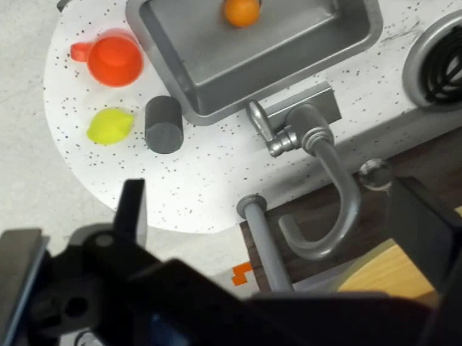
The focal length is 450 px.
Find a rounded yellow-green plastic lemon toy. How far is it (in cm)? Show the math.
Location: (110, 125)
Edge pixels: (90, 122), (130, 131)
Size in pixels = sqrt((130 - 90)^2 + (131 - 122)^2) = 41 px
True size ≈ 4.7 cm
Distance = focal length * true size / size in pixels = 450 * 4.7 / 41 = 51.6 cm
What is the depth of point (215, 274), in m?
1.497
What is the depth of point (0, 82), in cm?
104.4
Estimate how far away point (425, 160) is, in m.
0.557
